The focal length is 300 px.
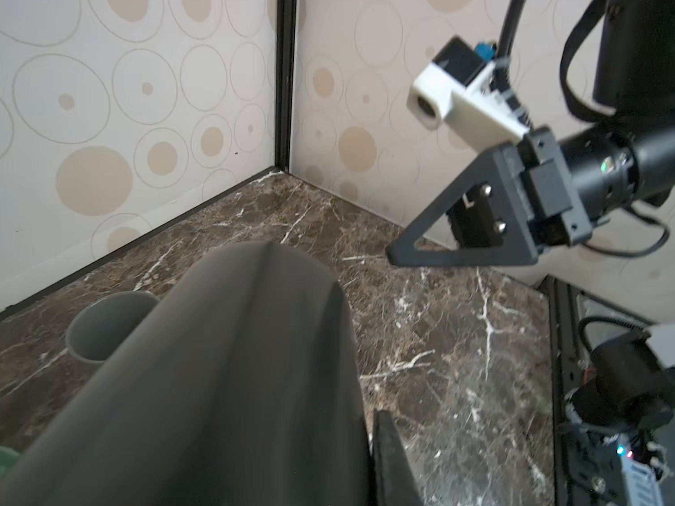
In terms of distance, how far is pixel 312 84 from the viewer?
72.0cm

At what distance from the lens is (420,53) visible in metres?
0.574

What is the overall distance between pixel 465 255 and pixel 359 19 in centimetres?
61.0

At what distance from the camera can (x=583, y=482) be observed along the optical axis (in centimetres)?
34.8

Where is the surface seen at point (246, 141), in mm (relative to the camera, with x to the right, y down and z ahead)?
(-213, -247, 737)

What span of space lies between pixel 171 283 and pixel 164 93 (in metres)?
0.300

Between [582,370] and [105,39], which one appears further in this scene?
[582,370]

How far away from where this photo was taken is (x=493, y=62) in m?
0.200

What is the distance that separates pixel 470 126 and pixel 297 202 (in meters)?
0.536

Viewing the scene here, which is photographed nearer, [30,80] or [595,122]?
[595,122]

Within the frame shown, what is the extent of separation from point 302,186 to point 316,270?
0.670 metres

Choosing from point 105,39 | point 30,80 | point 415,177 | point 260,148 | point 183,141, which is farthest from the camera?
point 260,148

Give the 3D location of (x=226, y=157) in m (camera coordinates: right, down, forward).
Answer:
(-0.248, -0.202, 0.702)

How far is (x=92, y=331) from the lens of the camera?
0.319 metres

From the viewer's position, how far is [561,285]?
62.7 cm

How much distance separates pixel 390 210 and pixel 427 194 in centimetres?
10.9

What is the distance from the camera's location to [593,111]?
0.622 feet

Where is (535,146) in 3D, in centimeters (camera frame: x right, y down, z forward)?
(10.9, -5.5, 15.7)

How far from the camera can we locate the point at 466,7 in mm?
507

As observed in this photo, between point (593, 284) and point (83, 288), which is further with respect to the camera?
point (593, 284)

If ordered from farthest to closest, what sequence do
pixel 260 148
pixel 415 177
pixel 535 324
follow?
pixel 260 148 → pixel 415 177 → pixel 535 324

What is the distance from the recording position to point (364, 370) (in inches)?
16.94

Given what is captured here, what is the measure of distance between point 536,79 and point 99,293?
77.5cm
